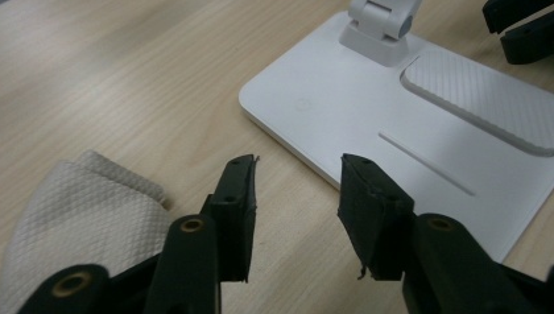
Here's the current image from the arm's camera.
From where the picture was taken, the point at [421, 285] is about 64 millimeters away.
The vector from the white cloth at pixel [82, 210] to the point at [388, 122] has a length of 168 millimeters.
The white cloth at pixel [82, 210] lies at roughly 133 millimeters from the camera.
